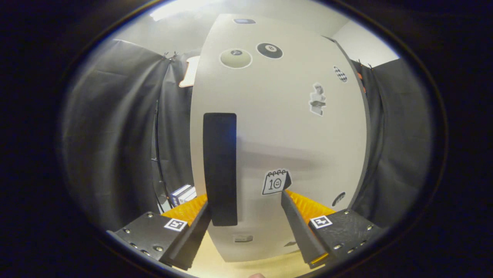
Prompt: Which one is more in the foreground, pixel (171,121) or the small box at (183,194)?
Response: small box at (183,194)

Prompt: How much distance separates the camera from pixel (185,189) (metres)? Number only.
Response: 0.532

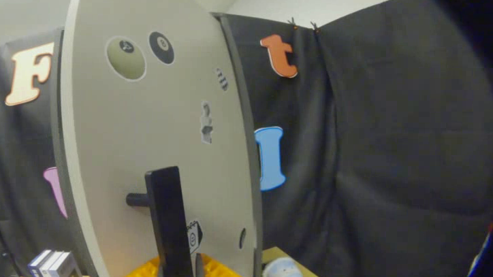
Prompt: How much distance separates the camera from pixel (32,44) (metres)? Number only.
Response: 0.521

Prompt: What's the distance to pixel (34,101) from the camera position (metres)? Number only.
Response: 0.525

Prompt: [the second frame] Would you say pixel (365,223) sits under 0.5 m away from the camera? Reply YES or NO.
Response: NO

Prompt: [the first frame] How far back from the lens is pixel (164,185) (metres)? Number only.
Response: 0.641

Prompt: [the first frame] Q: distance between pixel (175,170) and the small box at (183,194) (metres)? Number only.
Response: 0.208

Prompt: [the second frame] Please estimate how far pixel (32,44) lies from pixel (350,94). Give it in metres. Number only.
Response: 1.375

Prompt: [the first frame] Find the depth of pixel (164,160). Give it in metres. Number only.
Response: 0.625

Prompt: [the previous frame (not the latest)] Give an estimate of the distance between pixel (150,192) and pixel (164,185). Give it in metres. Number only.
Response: 0.166

